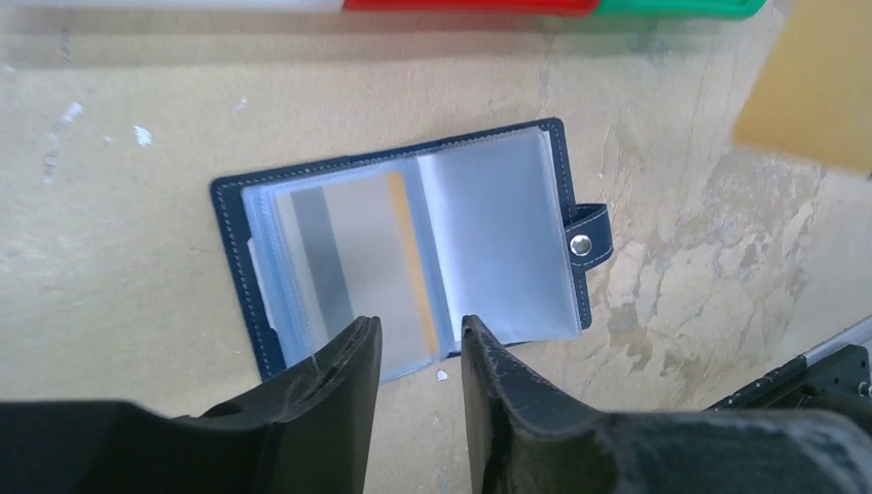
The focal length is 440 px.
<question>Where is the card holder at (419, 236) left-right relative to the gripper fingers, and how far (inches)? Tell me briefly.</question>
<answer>Around 0.1 inches left.</answer>
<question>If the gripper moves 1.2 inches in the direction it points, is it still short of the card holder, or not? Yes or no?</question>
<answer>Yes</answer>
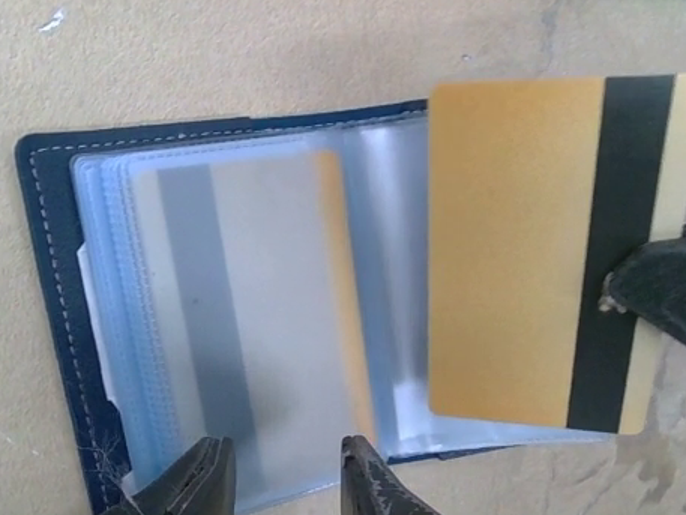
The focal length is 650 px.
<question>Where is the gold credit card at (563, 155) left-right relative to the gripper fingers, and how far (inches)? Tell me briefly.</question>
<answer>Around 2.4 inches right.</answer>
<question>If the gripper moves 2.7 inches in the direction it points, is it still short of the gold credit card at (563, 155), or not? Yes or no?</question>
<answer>No</answer>
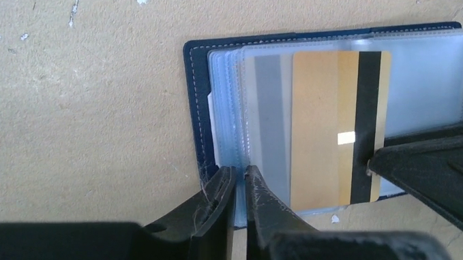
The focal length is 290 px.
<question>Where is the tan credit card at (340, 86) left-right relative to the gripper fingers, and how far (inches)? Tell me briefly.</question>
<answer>Around 2.0 inches right.</answer>
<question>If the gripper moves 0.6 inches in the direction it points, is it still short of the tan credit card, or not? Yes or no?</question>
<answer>Yes</answer>
